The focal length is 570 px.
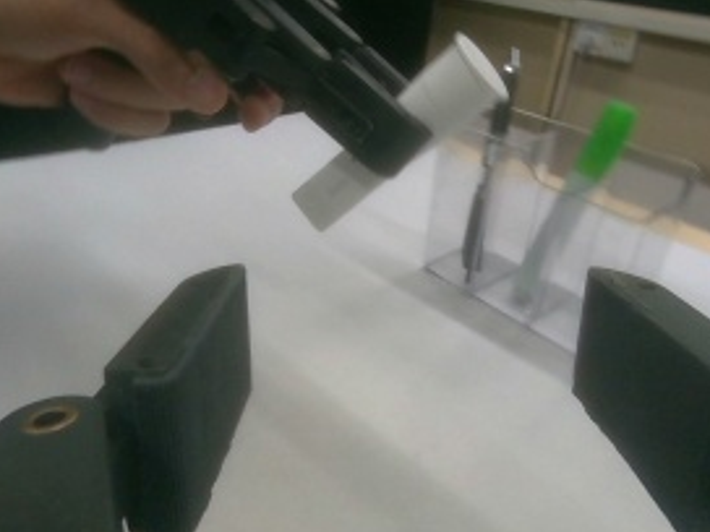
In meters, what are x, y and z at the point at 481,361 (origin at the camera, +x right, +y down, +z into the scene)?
(0.067, 0.050, 0.299)

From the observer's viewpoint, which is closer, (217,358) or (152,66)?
(217,358)

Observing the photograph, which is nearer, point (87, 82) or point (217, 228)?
point (87, 82)

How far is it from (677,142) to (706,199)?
17.9 cm

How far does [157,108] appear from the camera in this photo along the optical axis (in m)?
0.225

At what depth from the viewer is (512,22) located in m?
1.728

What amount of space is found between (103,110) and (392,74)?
113 mm

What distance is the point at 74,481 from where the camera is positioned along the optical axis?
0.178 ft

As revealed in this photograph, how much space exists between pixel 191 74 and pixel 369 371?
0.162 metres

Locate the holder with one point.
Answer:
(656, 202)

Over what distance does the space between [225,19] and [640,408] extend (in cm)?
15.3

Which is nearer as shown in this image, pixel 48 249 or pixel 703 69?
pixel 48 249

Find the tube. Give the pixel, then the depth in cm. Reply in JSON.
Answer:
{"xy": [455, 76], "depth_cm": 19.3}

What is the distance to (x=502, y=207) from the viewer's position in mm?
312

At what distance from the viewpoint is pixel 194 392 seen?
2.83 inches

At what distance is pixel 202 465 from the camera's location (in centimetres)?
7.5

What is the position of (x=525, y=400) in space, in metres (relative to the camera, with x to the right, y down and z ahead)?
(0.084, 0.066, 0.276)

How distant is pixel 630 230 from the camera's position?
0.262m

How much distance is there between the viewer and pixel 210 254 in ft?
1.225
